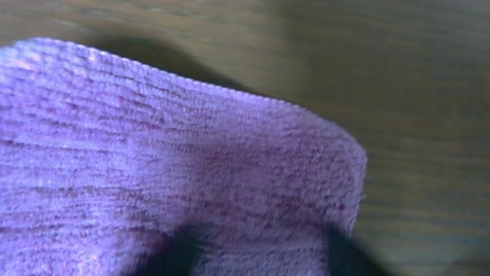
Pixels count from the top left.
Shift the hand to face the purple cloth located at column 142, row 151: how much over and up or down? [millimetres]
left: 40, up: 31
Give the along-axis distance from the fingertip plane to the purple cloth. [millimetres]
11
